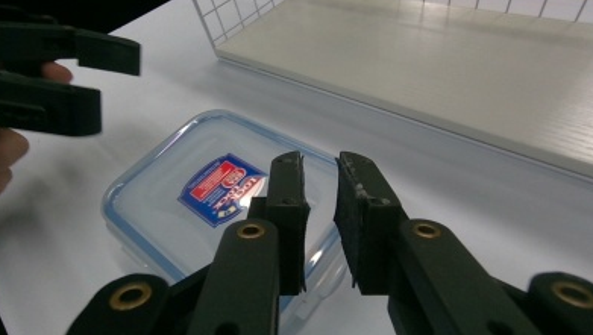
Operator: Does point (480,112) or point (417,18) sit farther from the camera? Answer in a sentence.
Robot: Of point (480,112) and point (417,18), the one farther from the camera is point (417,18).
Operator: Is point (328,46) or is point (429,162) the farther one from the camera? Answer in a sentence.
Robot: Of point (328,46) and point (429,162), the one farther from the camera is point (328,46).
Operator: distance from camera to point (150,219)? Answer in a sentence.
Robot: Point (150,219) appears at a camera distance of 0.159 m.
